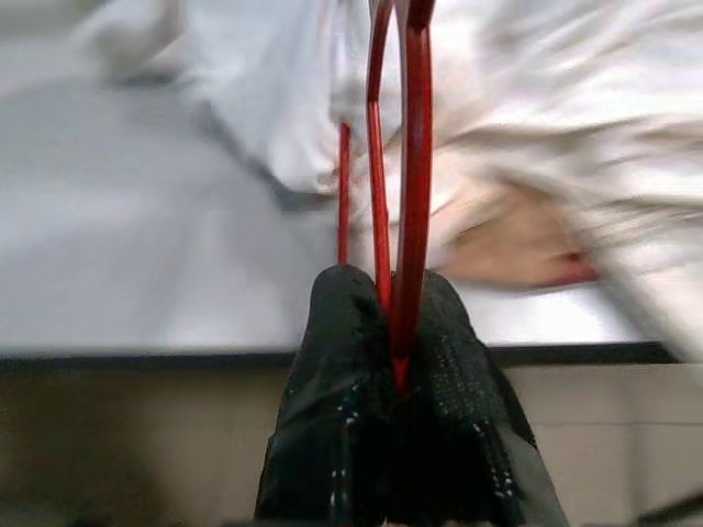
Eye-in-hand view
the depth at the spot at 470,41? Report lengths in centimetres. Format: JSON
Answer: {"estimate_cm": 22.3}
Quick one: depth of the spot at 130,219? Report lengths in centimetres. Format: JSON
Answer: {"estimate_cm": 20.8}
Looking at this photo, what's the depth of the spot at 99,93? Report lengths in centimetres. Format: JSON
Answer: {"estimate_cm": 27.9}
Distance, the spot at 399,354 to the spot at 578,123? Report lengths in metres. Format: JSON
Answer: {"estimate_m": 0.182}
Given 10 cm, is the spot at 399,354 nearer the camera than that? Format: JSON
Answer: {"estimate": true}
